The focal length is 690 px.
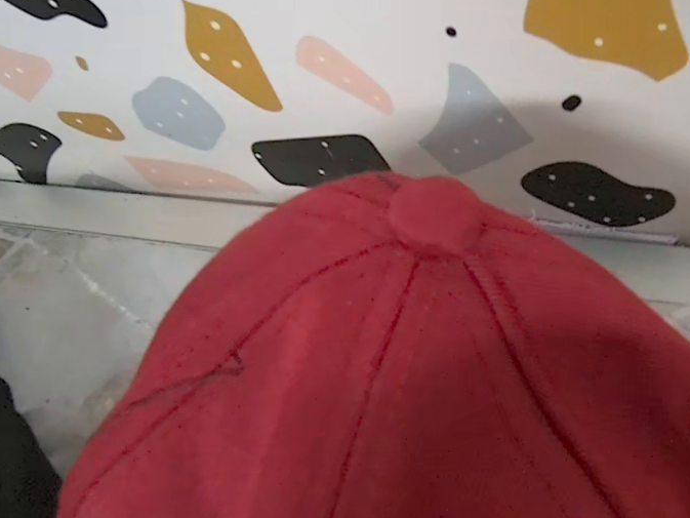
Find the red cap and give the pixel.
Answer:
(464, 462)

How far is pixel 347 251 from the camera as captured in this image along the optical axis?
0.124m

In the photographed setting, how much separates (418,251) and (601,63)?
0.089 metres

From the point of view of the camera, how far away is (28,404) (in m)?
0.268

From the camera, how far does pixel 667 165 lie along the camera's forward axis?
19.1cm

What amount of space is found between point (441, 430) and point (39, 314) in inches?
8.89

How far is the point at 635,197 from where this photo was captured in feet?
0.682

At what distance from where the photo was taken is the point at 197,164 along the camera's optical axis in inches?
11.73

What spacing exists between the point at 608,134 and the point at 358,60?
0.251 ft

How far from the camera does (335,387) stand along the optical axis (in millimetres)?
109

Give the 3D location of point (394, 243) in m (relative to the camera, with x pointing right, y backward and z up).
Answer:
(0.009, -0.121, 0.002)

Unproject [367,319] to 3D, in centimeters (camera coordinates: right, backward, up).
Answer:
(0.5, -11.4, -0.9)

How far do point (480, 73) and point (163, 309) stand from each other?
14.1 cm

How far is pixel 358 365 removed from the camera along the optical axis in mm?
110

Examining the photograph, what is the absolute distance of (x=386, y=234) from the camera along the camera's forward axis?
0.123 meters

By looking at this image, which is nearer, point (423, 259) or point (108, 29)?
point (423, 259)
